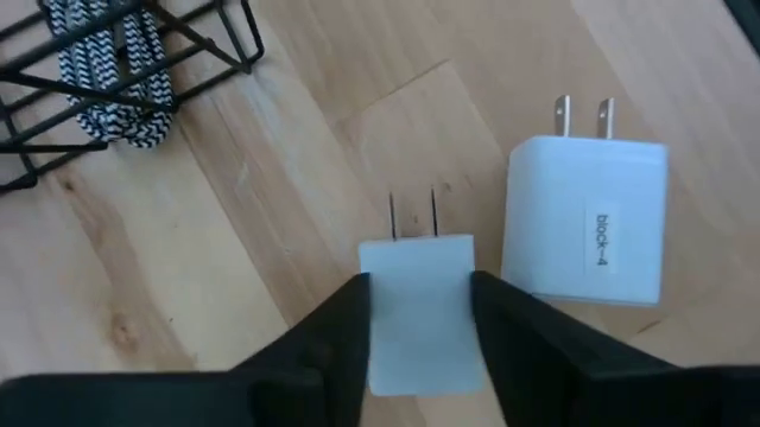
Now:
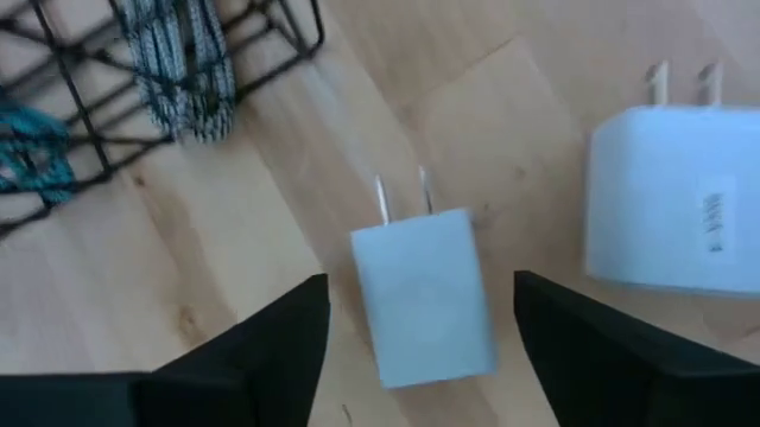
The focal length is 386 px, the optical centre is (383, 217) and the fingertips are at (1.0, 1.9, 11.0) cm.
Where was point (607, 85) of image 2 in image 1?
[524, 111]
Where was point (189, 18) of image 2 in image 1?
[124, 28]
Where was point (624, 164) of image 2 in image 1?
[530, 185]
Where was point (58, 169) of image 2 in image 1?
out of view
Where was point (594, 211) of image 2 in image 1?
[510, 225]
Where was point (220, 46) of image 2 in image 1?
[157, 57]
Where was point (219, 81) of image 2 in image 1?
[154, 91]
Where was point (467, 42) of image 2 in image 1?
[400, 63]
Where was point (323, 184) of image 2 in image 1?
[261, 192]
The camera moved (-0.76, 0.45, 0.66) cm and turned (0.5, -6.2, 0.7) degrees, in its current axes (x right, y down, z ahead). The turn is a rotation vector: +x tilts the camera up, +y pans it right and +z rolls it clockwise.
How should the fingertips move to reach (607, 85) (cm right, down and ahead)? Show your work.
Same point in image 1: (524, 111)
Lens distortion: small
Without the rotation = (524, 111) rotated by (-0.5, 6.2, -0.7) degrees = (572, 108)
Disparity in x = 572 - 607 = -35 px
Pixels from centre = 572 - 383 = 189 px
Depth = (focal length × move right - pixels from centre × move ahead) / disparity = (386 × (-0.76) - 189 × 0.66) / (-35) = (-293.36 - 124.74) / (-35) = -418.1 / (-35) = 11.9 cm
Right of the camera = (x - centre x) × depth / focal length = (607 - 383) × 11.9 / 386 = 6.9 cm
Down from the camera = (y - centre y) × depth / focal length = (85 - 217) × 11.9 / 386 = -4.1 cm
From the fingertips = (right, down, depth) - fingertips = (6.9, -4.1, 11.9) - (1.0, 1.9, 11.0) = (5.9, -6.0, 0.9) cm
Between the fingers? no
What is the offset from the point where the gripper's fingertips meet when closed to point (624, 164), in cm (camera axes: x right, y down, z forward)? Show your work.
Same point in image 1: (530, 185)
Lens distortion: small
Without the rotation = (530, 185) rotated by (-0.5, 6.2, -0.7) degrees = (580, 185)
Disparity in x = 580 - 624 = -44 px
Pixels from centre = 580 - 383 = 197 px
Depth = (focal length × move right - pixels from centre × move ahead) / disparity = (386 × (-0.76) - 197 × 0.66) / (-44) = (-293.36 - 130.02) / (-44) = -423.38 / (-44) = 9.6 cm
Right of the camera = (x - centre x) × depth / focal length = (624 - 383) × 9.6 / 386 = 6.0 cm
Down from the camera = (y - centre y) × depth / focal length = (164 - 217) × 9.6 / 386 = -1.3 cm
From the fingertips = (right, down, depth) - fingertips = (6.0, -1.3, 9.6) - (1.0, 1.9, 11.0) = (5.0, -3.2, -1.4) cm
Between the fingers? no
